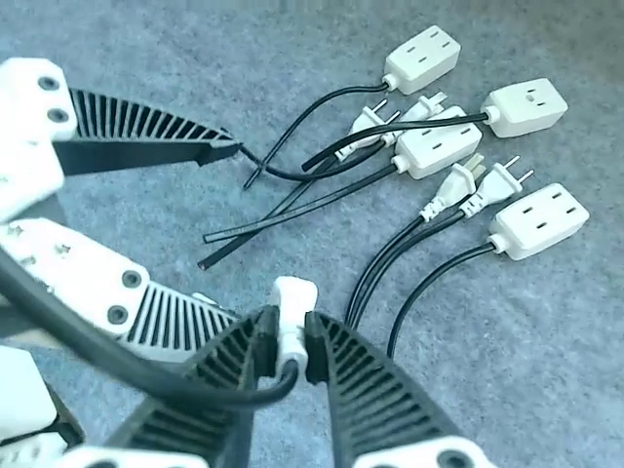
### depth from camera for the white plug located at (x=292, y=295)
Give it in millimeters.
139

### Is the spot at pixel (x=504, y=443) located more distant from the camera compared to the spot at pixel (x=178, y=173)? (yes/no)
No

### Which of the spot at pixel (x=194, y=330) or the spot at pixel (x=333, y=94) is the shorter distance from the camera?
spot at pixel (x=194, y=330)

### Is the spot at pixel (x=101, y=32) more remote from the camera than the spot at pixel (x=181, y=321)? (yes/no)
Yes

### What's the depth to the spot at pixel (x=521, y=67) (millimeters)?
316

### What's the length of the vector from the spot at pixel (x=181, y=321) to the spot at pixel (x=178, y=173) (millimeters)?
176

